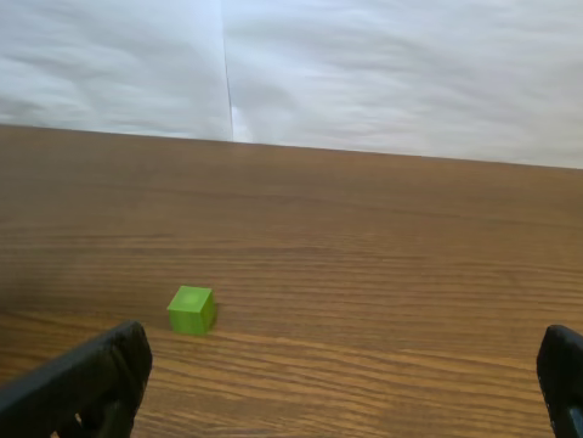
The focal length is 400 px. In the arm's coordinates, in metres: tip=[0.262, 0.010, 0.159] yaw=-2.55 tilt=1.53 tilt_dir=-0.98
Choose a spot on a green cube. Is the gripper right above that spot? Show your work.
Green cube: at (191, 308)
Going straight down, the gripper lands: below the picture
Error right in the picture ≈ -0.112 m
Error up in the picture ≈ 0.156 m
Picture right, in the arm's axes = (cos(yaw), sin(yaw)) = (cos(-2.55), sin(-2.55)) = (-0.830, -0.558)
Picture up, in the arm's axes = (-sin(yaw), cos(yaw)) = (0.558, -0.830)
Move = error right × picture right + error up × picture up = -0.112 × (-0.830, -0.558) + 0.156 × (0.558, -0.830) = (0.180, -0.067) m
Target = tip + move = (0.262, 0.010) + (0.180, -0.067) = (0.442, -0.057) m
Length of the move = √(0.180² + (-0.067)²) = 0.192 m
Lined up (within 0.02 m)? 0.192 ≥ 0.02, so no
